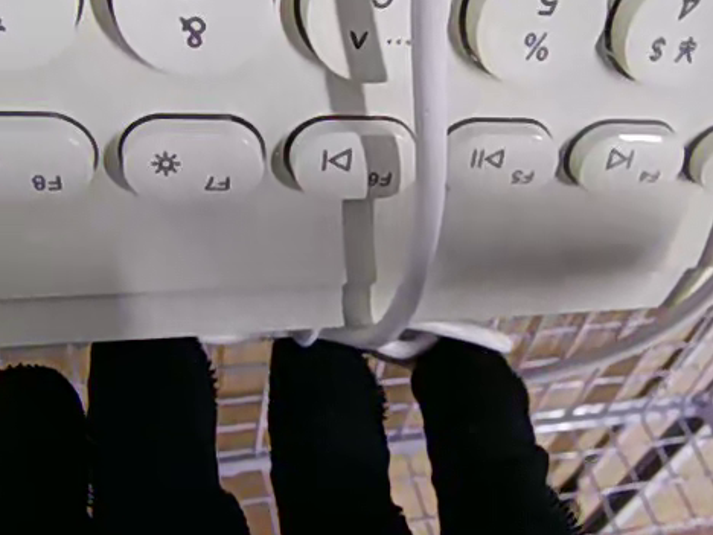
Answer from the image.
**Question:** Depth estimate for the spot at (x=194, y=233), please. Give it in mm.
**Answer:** 105

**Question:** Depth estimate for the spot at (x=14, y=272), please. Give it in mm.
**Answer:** 107

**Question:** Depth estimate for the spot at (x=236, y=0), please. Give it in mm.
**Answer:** 87

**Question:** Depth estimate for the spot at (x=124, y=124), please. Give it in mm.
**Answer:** 96

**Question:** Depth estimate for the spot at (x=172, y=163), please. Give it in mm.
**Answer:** 99

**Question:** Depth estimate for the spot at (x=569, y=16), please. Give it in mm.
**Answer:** 93

